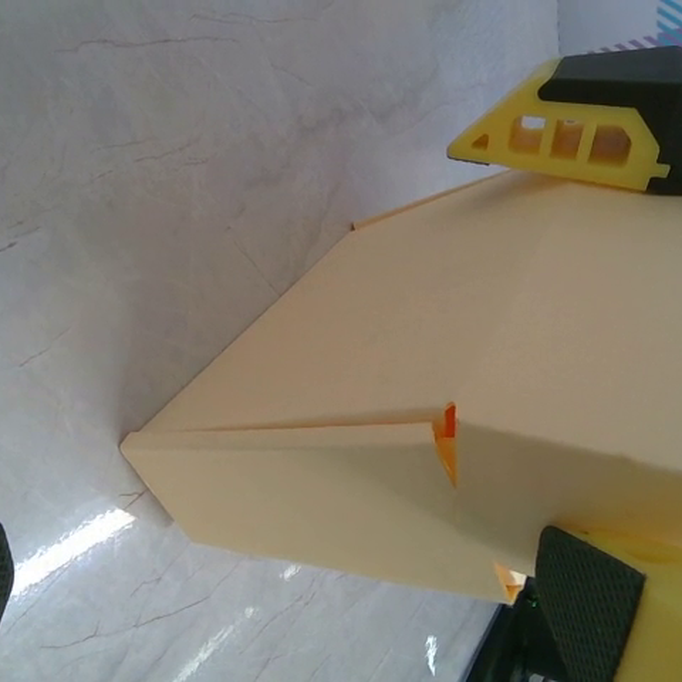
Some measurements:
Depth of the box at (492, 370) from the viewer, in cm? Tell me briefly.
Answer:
Somewhere near 10.5 cm.
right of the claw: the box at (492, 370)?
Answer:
Yes
